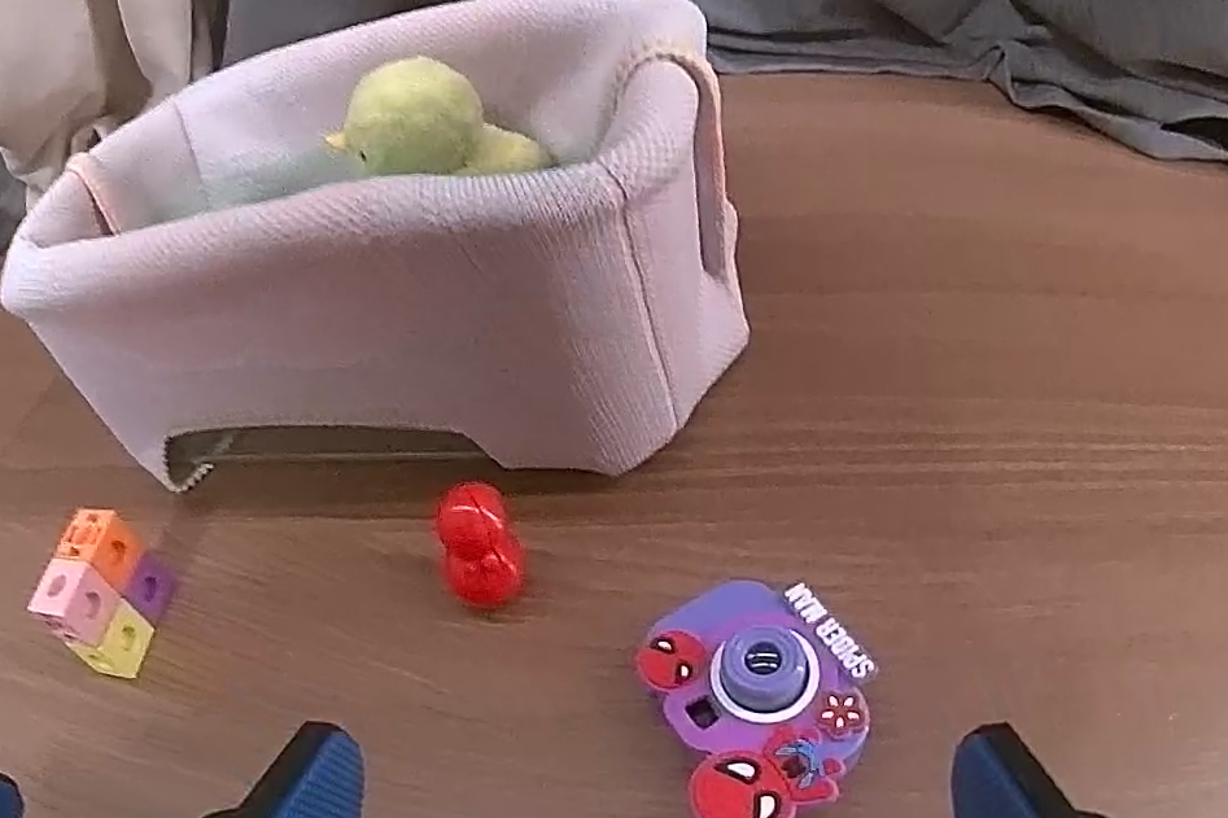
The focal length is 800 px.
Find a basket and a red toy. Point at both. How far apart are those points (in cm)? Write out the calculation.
Basket: pixel (422, 320), depth ≈ 18.7 cm
Red toy: pixel (480, 554), depth ≈ 20.2 cm
Gap in the image plane ≈ 5.9 cm
Depth gap = 20.2 − 18.7 = 1.5 cm
Straight-line distance = √(gap in the image plane² + depth gap²) = √(5.9² + 1.5²) = 6.1 cm
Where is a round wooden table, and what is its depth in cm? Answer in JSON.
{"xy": [1135, 463], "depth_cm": 22.7}
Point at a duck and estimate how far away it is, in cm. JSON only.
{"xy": [422, 119], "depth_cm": 21.8}
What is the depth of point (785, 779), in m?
0.161
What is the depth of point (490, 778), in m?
0.186
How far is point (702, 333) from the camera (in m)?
0.235
